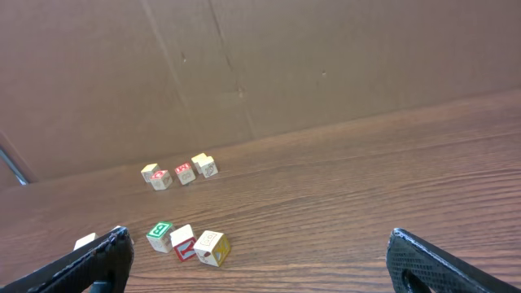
From the fingertips, the distance to the blocks comes to 28.7 cm.
